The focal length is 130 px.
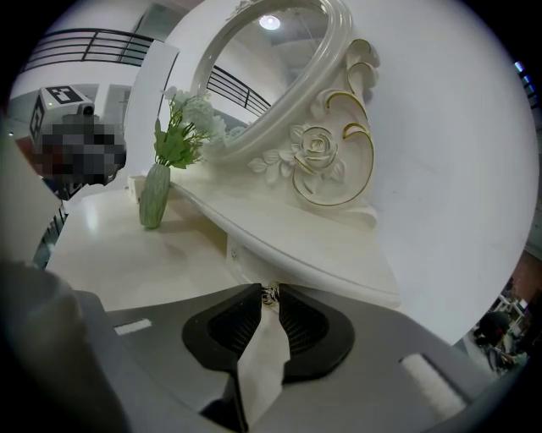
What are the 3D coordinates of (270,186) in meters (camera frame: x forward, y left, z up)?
(0.235, 0.002, 0.061)

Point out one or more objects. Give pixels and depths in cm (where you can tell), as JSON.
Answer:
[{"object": "overhanging shelf", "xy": [322, 262], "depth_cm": 8.5}, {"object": "drawer", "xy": [244, 260], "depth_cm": 14.7}, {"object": "ornate mirror", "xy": [254, 76]}]

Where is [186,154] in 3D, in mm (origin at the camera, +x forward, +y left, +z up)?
(202, 160, 123)

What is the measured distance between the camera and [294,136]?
0.619ft

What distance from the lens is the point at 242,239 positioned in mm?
107

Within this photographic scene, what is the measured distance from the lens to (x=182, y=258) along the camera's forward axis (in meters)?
0.169

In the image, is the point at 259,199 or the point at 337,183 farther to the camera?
the point at 259,199

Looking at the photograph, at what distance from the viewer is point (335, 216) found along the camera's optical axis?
0.184m

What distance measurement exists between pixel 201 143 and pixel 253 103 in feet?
15.588

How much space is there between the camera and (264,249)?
94mm

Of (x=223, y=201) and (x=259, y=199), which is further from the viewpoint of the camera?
(x=259, y=199)

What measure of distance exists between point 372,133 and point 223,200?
0.245m

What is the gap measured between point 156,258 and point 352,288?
0.800 feet

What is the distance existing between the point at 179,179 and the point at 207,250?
0.584 ft

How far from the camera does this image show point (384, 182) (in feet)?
0.515

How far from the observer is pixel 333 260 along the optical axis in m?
0.091

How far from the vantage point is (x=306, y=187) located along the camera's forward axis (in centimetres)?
19.6

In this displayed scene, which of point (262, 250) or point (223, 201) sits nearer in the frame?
point (262, 250)
